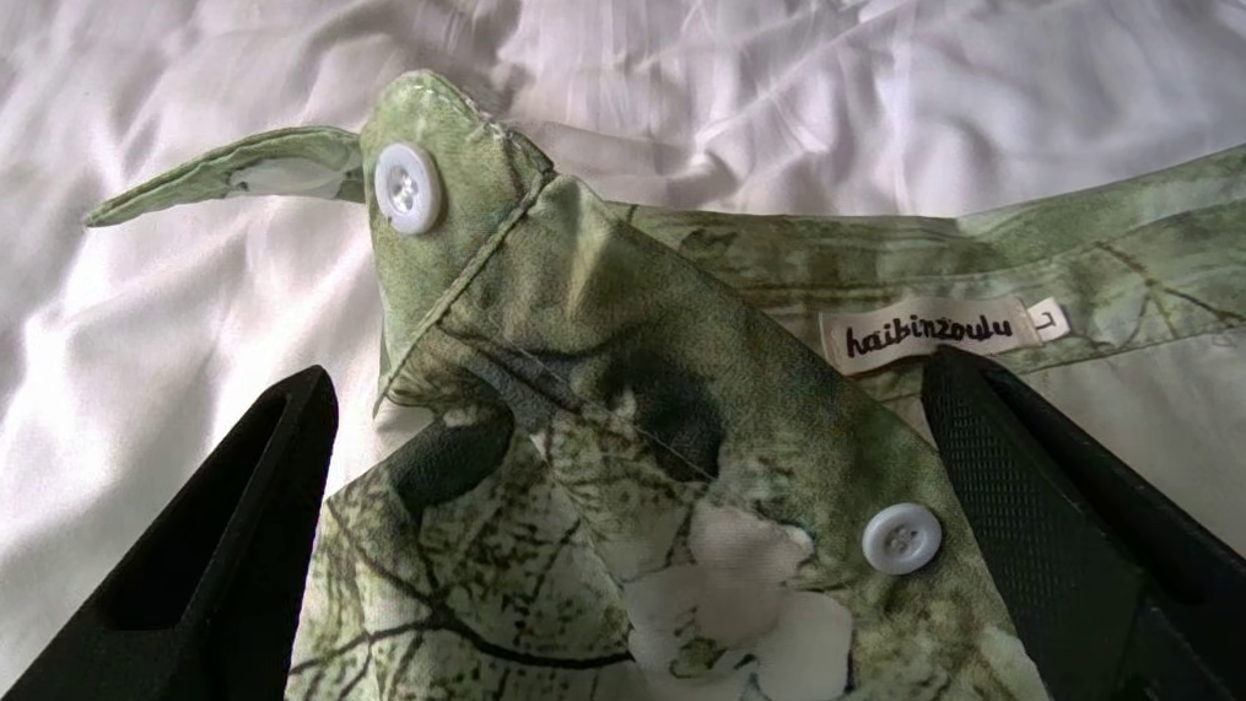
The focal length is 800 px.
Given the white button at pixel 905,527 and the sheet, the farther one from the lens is the sheet.
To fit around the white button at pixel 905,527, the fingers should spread 12 millimeters.
